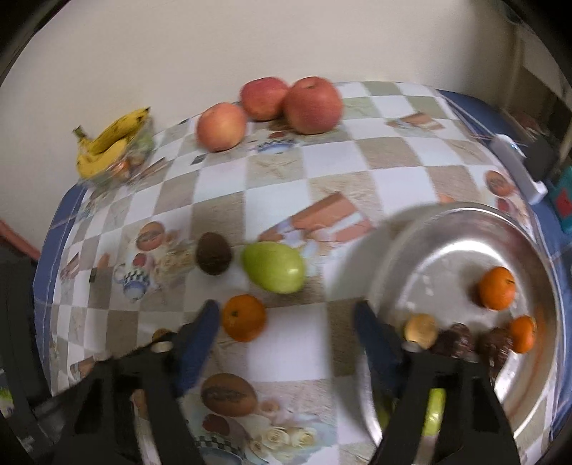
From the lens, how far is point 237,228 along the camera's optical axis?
0.21 metres

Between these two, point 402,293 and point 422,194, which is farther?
point 422,194

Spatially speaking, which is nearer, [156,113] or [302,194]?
[302,194]

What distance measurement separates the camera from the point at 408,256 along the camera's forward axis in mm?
152

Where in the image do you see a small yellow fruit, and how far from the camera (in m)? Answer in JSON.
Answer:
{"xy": [421, 329], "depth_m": 0.127}

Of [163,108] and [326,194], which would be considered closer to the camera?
[326,194]

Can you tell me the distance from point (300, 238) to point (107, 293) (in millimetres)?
264

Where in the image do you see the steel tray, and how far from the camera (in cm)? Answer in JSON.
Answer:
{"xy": [404, 236], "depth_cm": 14.8}

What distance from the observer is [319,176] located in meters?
0.22

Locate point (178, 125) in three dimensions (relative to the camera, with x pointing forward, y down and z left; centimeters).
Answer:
(36.7, -25.1, 22.0)

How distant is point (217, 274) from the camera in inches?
7.38

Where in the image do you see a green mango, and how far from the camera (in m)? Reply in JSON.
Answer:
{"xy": [274, 267], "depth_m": 0.157}

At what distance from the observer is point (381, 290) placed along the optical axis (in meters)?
0.14

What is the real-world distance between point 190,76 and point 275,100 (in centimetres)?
19.6

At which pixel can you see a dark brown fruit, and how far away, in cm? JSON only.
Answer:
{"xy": [213, 253], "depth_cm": 17.9}

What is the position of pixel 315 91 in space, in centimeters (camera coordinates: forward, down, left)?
(21.3, -18.5, -3.7)

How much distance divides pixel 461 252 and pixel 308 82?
0.848 feet

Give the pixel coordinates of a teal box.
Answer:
(563,197)

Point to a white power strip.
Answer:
(515, 165)

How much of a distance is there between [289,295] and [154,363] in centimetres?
12.8

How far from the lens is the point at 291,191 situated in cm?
21.7

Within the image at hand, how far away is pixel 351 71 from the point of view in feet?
0.98

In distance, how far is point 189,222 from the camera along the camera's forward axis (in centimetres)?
23.2
